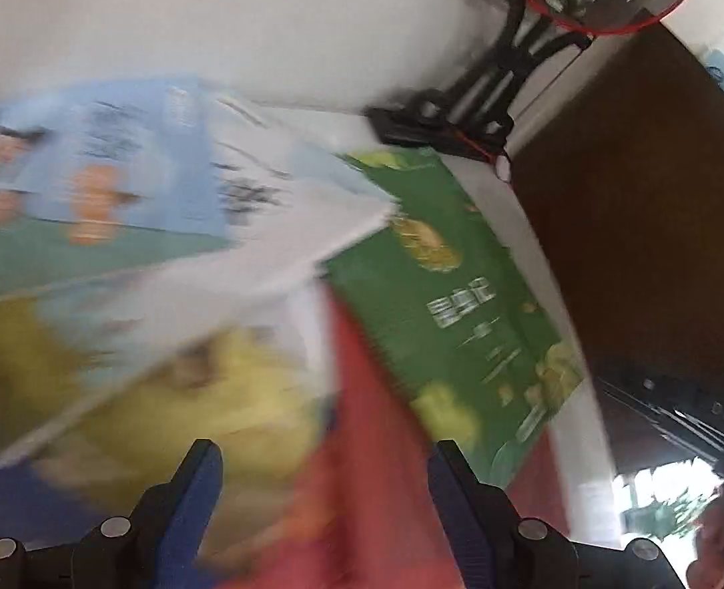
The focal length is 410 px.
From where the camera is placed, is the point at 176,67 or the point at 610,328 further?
the point at 610,328

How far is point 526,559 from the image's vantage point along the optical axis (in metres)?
0.062

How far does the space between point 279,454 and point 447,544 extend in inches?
3.83

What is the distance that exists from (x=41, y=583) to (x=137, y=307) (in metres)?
0.121

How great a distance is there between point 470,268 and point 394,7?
200 mm

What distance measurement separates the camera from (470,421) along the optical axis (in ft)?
0.686

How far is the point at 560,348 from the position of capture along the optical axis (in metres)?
0.279

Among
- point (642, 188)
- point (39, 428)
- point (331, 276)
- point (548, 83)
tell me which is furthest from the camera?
point (548, 83)

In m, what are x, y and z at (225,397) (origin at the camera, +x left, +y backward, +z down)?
(0.054, -0.154, 0.041)

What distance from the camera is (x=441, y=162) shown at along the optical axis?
1.016ft

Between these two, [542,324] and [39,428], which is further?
[542,324]

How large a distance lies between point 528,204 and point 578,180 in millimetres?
58

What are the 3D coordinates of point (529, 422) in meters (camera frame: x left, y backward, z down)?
(-0.106, -0.232, 0.076)

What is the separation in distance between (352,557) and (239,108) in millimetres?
257

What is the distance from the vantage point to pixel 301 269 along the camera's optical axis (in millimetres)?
196

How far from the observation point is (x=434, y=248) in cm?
25.5

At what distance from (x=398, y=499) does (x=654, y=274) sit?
0.282m

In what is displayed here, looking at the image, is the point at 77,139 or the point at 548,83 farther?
the point at 548,83

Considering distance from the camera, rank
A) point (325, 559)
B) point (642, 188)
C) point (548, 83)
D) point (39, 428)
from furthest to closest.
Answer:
1. point (548, 83)
2. point (642, 188)
3. point (325, 559)
4. point (39, 428)

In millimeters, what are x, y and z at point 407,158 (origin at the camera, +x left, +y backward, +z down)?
(-35, -292, -101)

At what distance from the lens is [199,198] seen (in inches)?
7.19

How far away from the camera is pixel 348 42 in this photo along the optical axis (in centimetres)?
27.3

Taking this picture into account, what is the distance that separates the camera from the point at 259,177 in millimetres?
206
